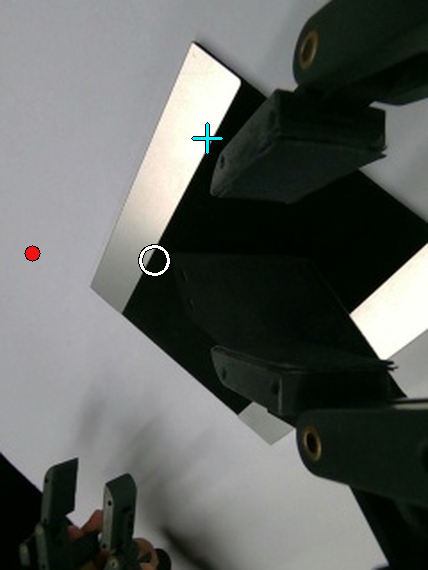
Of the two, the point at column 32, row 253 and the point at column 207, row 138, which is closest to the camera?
the point at column 207, row 138
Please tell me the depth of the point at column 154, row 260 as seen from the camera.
23 centimeters
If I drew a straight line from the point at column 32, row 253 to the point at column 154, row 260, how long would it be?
11 centimeters
